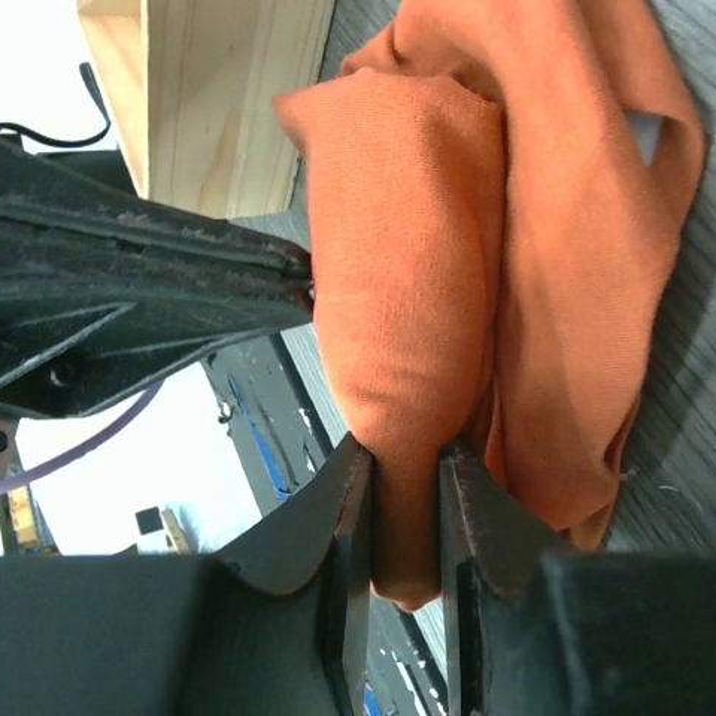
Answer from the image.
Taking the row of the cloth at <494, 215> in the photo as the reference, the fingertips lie below it.
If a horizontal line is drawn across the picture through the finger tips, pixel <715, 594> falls below it.
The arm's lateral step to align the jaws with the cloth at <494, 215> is 17mm to the right.
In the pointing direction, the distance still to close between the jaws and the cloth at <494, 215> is 17mm.
